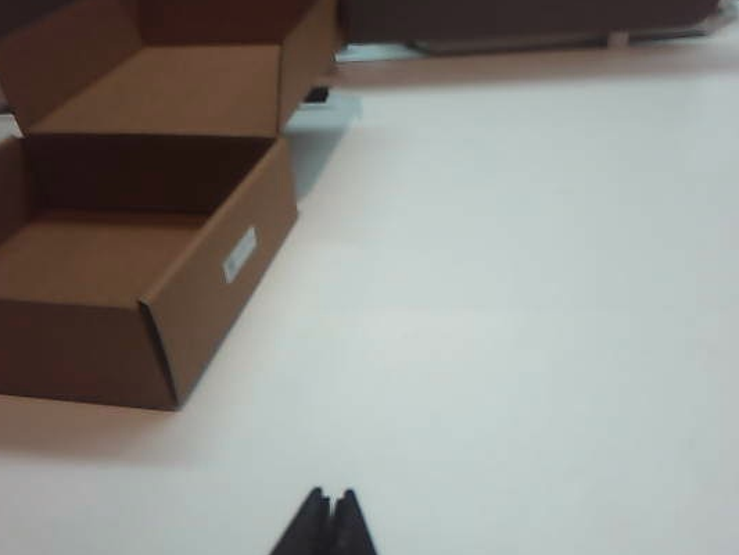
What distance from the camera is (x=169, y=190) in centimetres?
45.7

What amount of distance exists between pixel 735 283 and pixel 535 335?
0.122 m

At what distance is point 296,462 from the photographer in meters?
0.274

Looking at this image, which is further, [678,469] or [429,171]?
[429,171]

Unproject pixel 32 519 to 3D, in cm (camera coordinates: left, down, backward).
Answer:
(13.7, 9.8, -26.4)

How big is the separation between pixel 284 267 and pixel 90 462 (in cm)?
16.0

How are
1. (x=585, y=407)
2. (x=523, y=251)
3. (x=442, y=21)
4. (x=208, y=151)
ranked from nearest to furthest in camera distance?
(x=585, y=407) < (x=523, y=251) < (x=208, y=151) < (x=442, y=21)

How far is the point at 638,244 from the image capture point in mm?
386

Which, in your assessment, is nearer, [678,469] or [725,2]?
[678,469]

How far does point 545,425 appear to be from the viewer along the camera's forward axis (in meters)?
0.277

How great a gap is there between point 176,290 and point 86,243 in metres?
0.190

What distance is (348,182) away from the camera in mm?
491

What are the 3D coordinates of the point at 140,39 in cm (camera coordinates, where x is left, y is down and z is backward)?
(20.9, -21.8, -58.7)

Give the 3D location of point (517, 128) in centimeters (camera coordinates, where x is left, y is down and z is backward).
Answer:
(-13.1, -13.2, -55.1)

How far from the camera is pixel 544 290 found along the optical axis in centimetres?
35.7

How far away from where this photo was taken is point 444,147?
0.530 metres

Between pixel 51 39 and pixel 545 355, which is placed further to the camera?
pixel 51 39

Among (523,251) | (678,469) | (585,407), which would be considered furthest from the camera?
(523,251)

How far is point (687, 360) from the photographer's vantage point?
0.992ft

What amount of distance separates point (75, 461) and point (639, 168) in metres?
0.412

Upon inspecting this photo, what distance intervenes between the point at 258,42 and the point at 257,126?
0.176 metres

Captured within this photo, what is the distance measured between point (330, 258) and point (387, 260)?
37 mm

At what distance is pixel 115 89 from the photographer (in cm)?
51.3
